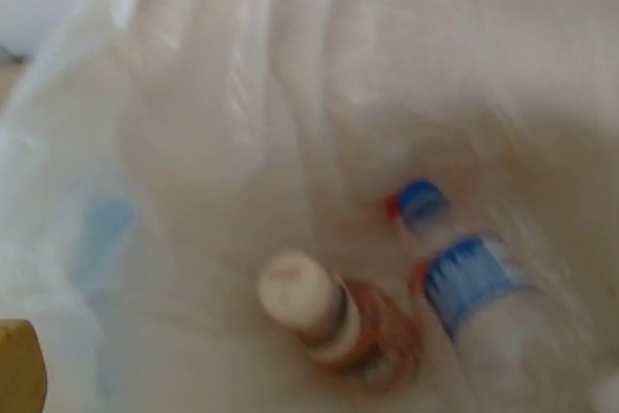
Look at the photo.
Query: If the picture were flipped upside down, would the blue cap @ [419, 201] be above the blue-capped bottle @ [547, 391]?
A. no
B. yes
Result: A
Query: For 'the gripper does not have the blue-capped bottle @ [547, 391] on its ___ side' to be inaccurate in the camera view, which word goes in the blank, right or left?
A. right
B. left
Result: A
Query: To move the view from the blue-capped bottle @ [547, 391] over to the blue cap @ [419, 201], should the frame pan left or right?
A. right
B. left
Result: B
